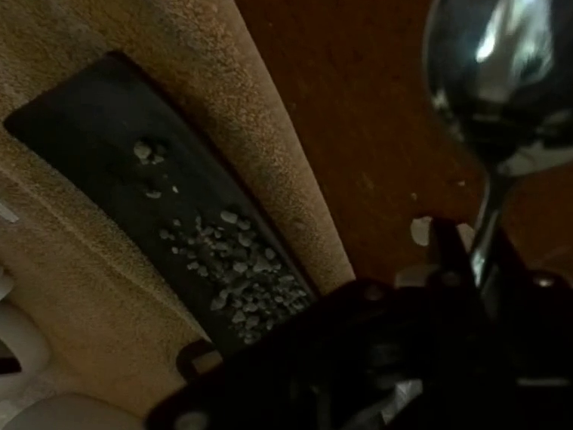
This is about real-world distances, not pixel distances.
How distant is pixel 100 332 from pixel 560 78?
41.5 centimetres

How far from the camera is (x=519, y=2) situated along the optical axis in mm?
116

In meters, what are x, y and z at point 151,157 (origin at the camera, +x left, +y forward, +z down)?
(0.070, 0.306, -0.031)

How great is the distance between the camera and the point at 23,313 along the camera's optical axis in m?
0.492

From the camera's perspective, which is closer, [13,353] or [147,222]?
[147,222]

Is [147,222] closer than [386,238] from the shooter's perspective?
No

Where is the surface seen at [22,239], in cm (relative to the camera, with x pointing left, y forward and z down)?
(18.3, 42.0, 1.7)

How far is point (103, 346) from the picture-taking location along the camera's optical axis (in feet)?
1.539

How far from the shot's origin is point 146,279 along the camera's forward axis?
0.371m

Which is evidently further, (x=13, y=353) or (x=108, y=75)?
(x=13, y=353)

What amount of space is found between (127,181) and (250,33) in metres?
0.118

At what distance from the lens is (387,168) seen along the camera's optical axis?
0.263 meters

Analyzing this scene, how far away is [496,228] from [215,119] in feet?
0.560

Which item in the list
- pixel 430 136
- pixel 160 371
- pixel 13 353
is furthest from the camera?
pixel 13 353

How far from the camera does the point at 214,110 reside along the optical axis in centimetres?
27.8

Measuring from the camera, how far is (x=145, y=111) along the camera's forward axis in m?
0.278

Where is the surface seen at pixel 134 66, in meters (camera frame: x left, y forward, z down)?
(0.065, 0.248, -0.064)

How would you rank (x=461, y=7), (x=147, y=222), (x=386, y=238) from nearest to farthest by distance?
(x=461, y=7)
(x=386, y=238)
(x=147, y=222)

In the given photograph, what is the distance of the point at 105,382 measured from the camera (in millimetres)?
510

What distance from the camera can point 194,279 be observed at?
35.0cm

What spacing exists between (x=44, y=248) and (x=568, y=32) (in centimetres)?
38.2

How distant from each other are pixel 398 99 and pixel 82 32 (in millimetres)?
160

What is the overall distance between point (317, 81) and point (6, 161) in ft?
0.730
